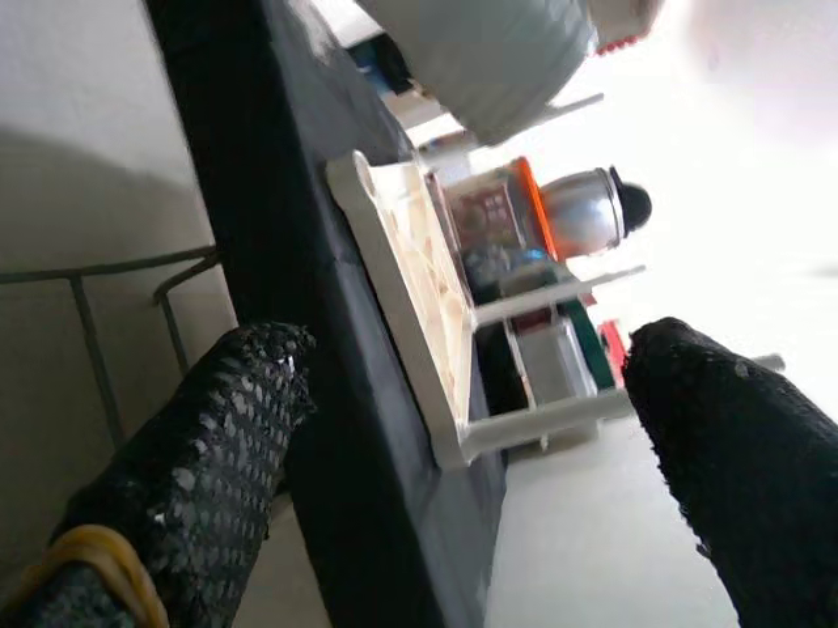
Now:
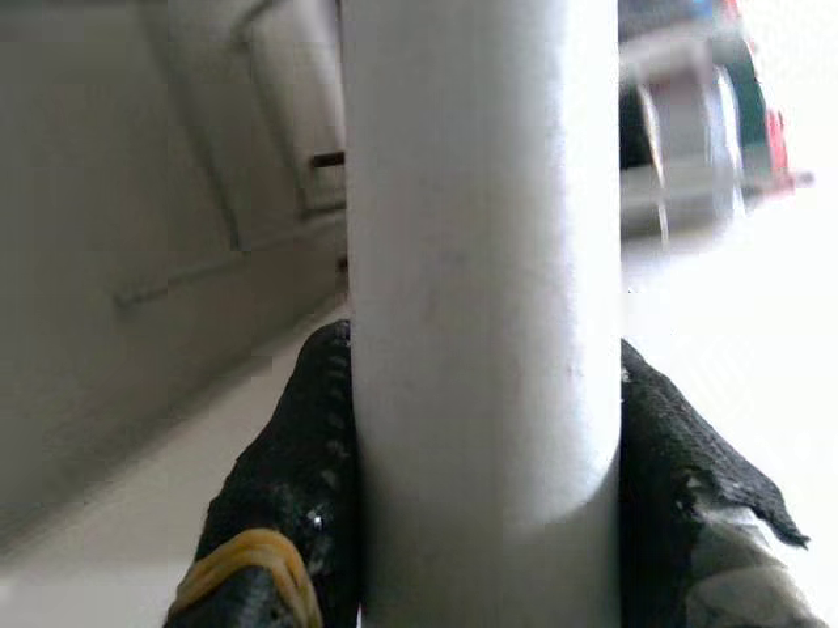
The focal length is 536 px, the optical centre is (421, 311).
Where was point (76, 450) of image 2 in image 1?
out of view
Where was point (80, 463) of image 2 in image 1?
out of view
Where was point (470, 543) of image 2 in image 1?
out of view
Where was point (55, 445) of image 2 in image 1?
out of view
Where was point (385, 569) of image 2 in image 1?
out of view
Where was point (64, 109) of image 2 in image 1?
out of view
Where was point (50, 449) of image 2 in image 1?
out of view
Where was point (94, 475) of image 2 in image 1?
out of view
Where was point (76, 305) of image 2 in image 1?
out of view
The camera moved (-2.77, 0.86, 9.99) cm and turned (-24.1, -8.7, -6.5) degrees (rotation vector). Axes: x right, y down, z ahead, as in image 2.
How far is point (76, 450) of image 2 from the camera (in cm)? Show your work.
Match in image 1: out of view, so can't triangulate
Estimated depth ≈ 82.3 cm
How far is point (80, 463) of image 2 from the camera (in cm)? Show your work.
Match in image 1: out of view, so can't triangulate
Estimated depth ≈ 81.3 cm
